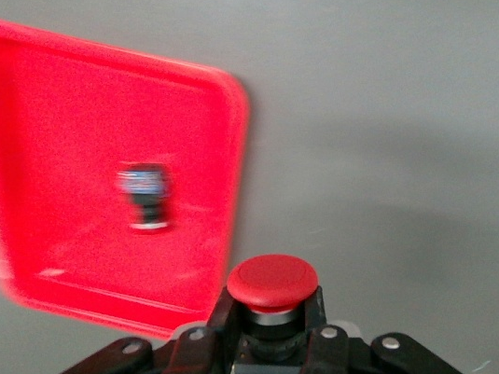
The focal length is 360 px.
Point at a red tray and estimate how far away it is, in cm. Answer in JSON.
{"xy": [86, 109], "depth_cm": 37.0}
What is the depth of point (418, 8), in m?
0.312
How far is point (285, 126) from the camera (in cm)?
36.1
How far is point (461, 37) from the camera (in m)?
0.318
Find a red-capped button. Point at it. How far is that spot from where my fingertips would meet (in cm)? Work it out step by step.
Where the fingertips would meet: pixel (273, 322), depth ≈ 16.4 cm
Red-capped button: pixel (270, 283), depth ≈ 15.3 cm
Ahead = object depth − fingertip depth = 15.3 − 16.4 = -1.1 cm
Right of the fingertips ≈ 0.0 cm
Down from the fingertips ≈ -2.1 cm
Straight-line distance = √(ahead² + right² + down²) = √((-1.1)² + 0.0² + (-2.1)²) = 2.4 cm
